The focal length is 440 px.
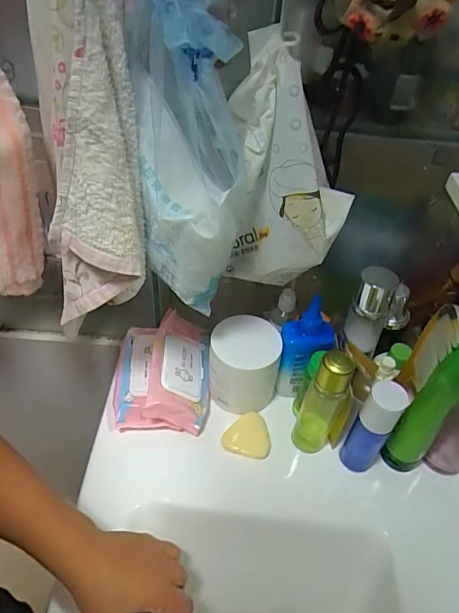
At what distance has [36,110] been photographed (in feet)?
1.452

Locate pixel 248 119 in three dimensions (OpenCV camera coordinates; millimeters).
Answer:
(17, -165, 392)

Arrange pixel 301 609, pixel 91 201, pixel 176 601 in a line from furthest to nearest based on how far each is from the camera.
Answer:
pixel 301 609, pixel 176 601, pixel 91 201

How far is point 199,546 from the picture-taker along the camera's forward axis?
1.699 feet

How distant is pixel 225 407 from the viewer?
57.8cm

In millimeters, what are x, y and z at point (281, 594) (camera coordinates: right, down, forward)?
(60, 331, 512)

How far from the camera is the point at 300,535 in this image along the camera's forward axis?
0.506 metres

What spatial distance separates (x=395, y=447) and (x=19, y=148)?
1.666 feet

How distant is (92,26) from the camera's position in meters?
0.316

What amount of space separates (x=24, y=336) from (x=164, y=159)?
1.358ft

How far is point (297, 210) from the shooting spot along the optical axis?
1.369 feet

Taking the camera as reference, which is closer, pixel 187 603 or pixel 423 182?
pixel 187 603

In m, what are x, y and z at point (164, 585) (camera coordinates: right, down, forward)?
(-0.064, 0.274, 0.438)

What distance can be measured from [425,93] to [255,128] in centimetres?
18.1

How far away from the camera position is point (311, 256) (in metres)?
0.437

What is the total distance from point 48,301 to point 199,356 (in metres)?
0.234

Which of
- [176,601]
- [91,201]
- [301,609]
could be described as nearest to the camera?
[91,201]

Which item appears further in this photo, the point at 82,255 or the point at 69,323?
the point at 69,323

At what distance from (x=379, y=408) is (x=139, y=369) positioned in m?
0.303

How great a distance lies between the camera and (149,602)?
16.59 inches

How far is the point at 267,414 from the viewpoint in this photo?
61.6 cm

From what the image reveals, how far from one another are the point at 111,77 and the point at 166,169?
8.5 centimetres

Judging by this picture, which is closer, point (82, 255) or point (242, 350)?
point (82, 255)
